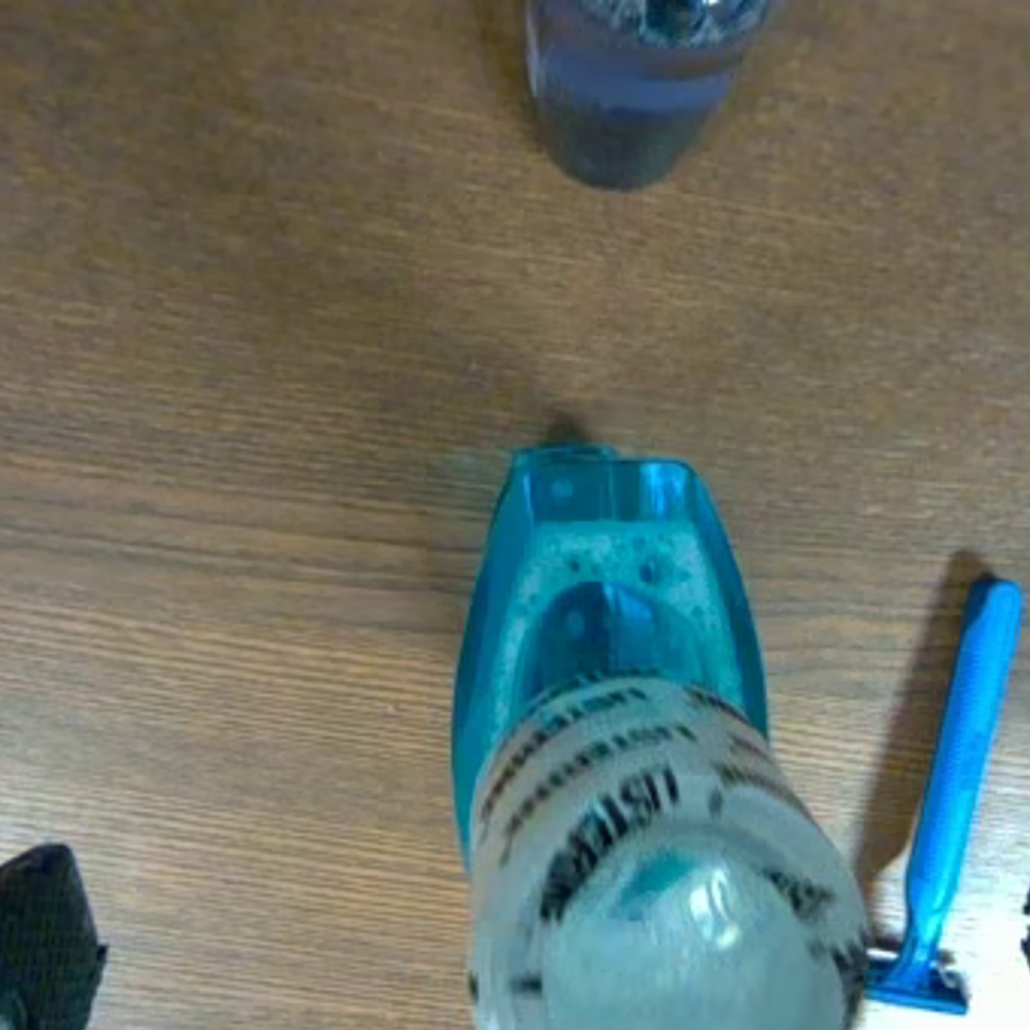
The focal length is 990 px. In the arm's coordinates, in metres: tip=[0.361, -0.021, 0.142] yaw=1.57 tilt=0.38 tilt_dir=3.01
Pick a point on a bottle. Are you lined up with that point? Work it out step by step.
Bottle: at (671, 922)
Going straight down, the gripper lands at: (567, 894)
Offset right in the image ≈ 0.007 m
Offset up in the image ≈ 0.008 m (as if seen from straight overhead; perspective puts the point's pixel below the landing spot)
Image right, in the arm's axes = (cos(yaw), sin(yaw)) = (cos(1.57), sin(1.57)) = (0.001, 1.000)
Image up, in the arm's axes = (-sin(yaw), cos(yaw)) = (-1.000, 0.001)
Move = offset right × image right + offset up × image up = 0.007 × (0.001, 1.000) + 0.008 × (-1.000, 0.001) = (-0.008, 0.007) m
New position = tip + move = (0.361, -0.021) + (-0.008, 0.007) = (0.353, -0.014) m
Length of the move = √((-0.008)² + 0.007²) = 0.011 m
Lined up (within 0.02 m)? 0.011 < 0.02, so yes
